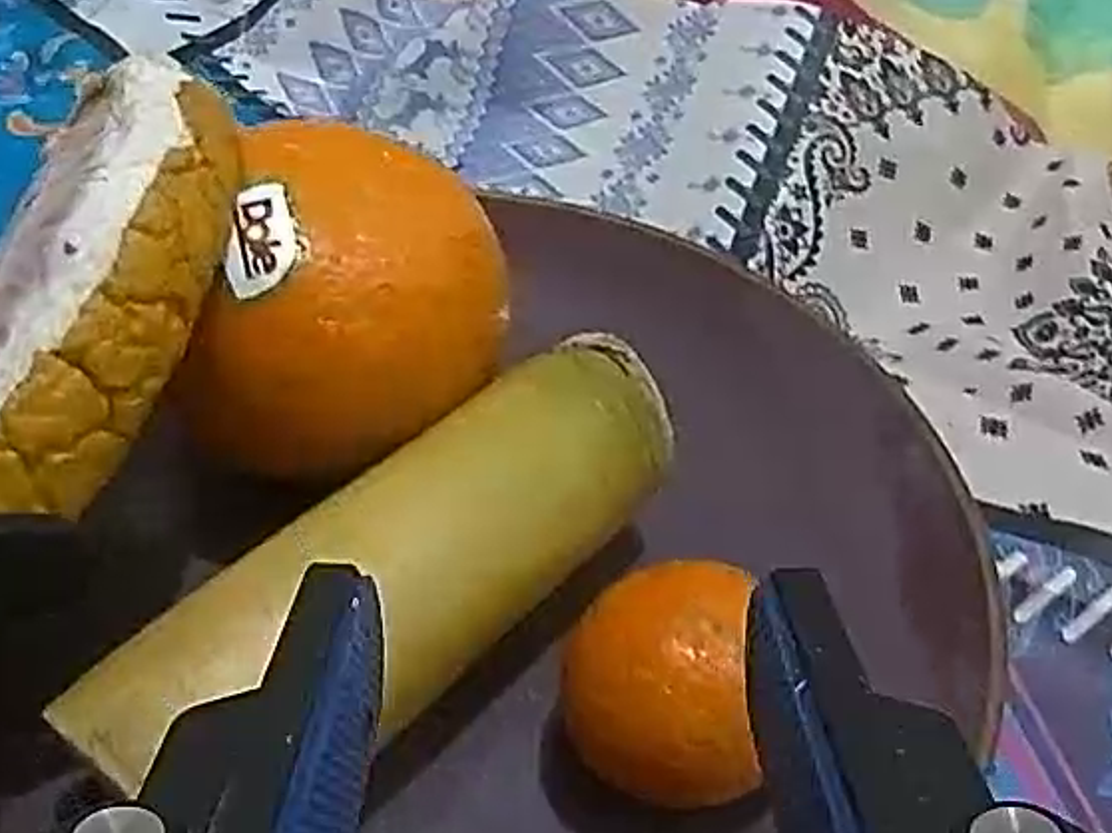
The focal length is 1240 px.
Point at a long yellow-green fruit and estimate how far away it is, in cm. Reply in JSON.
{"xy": [505, 495], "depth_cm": 18.3}
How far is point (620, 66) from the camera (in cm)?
41.6
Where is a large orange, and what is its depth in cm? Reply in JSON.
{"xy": [383, 313], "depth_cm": 19.6}
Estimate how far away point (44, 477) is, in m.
0.156
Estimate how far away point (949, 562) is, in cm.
20.1
